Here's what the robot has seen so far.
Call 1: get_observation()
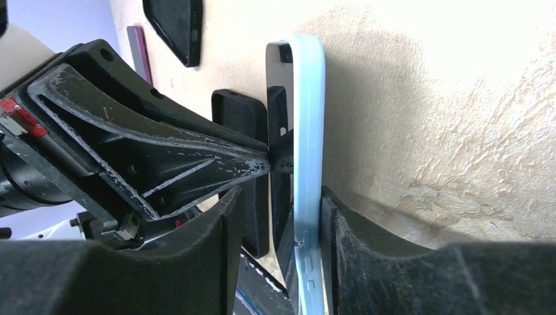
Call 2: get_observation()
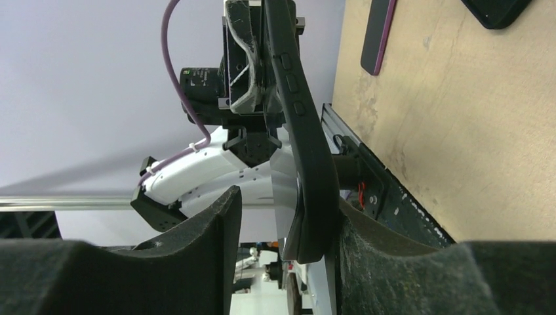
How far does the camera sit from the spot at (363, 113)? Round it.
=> 52 centimetres.
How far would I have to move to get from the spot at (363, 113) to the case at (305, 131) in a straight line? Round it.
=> 44 centimetres.
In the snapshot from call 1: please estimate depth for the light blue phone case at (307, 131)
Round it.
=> 11 centimetres.
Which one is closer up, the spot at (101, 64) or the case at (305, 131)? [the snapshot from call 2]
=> The case at (305, 131).
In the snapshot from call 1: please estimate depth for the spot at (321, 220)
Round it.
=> 13 centimetres.
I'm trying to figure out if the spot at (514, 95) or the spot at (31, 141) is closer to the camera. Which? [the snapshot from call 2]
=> The spot at (514, 95).
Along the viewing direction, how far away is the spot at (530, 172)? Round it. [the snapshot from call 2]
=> 21 centimetres.
